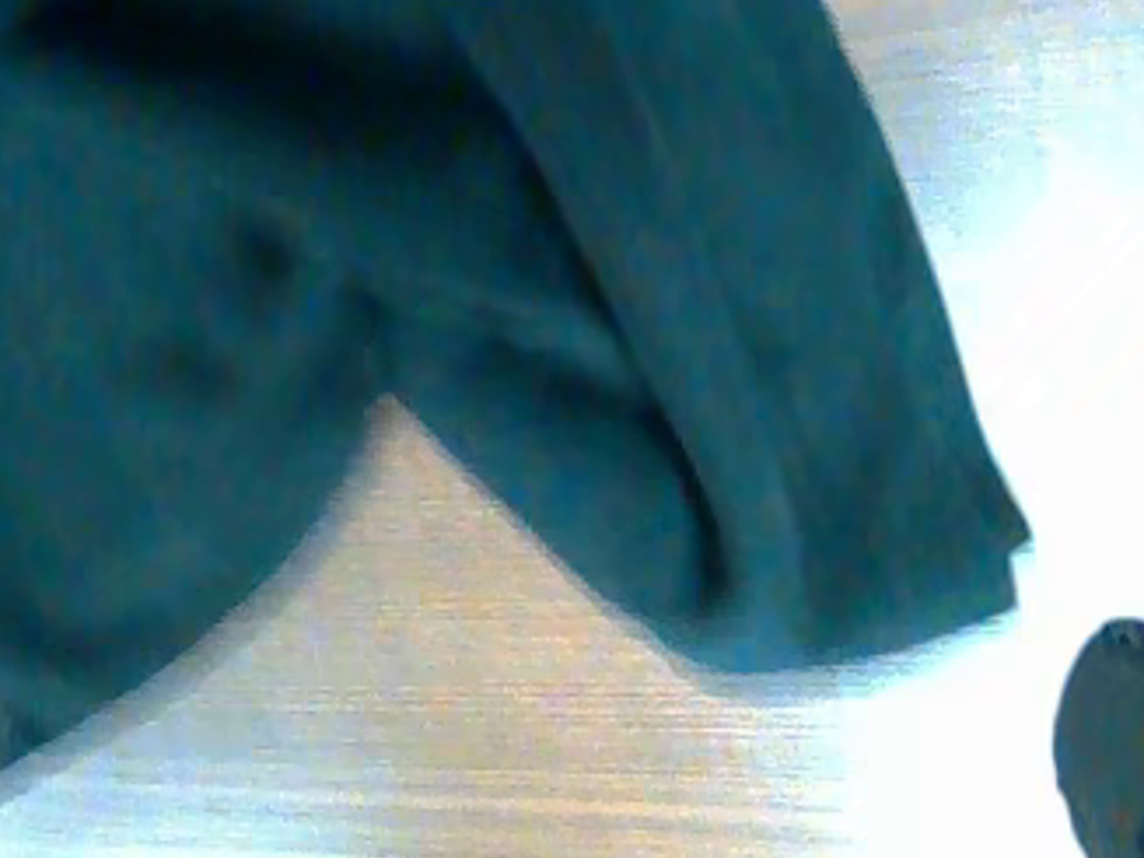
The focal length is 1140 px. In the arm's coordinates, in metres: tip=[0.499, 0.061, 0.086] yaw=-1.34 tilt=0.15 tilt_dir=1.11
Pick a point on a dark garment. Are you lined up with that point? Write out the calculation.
Dark garment: pixel (54, 113)
Going straight down, the gripper lands at: (591, 400)
Gap right in the picture ≈ -0.084 m
Gap up in the picture ≈ 0.043 m
Picture right, in the arm's axes = (cos(yaw), sin(yaw)) = (cos(-1.34), sin(-1.34)) = (0.229, -0.973)
Picture up, in the arm's axes = (-sin(yaw), cos(yaw)) = (0.973, 0.229)
Move = gap right × picture right + gap up × picture up = -0.084 × (0.229, -0.973) + 0.043 × (0.973, 0.229) = (0.023, 0.092) m
New position = tip + move = (0.499, 0.061) + (0.023, 0.092) = (0.522, 0.153) m
Distance to move = √(0.023² + 0.092²) = 0.095 m
Lined up (within 0.02 m)? 0.095 ≥ 0.02, so no
